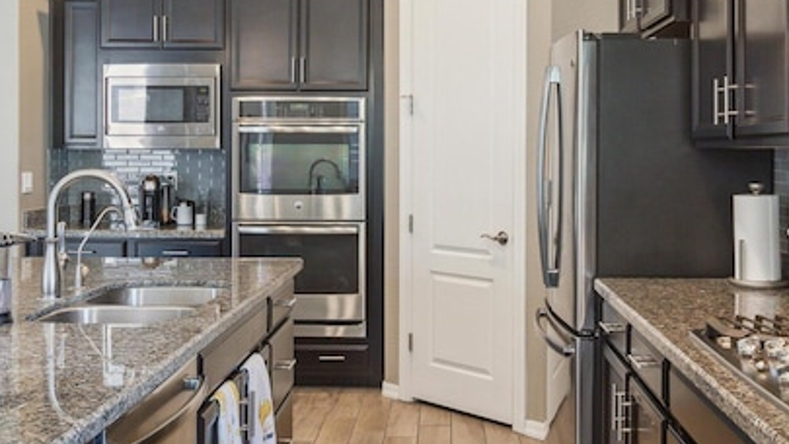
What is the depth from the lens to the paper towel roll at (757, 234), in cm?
282.8
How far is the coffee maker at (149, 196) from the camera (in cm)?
516.0
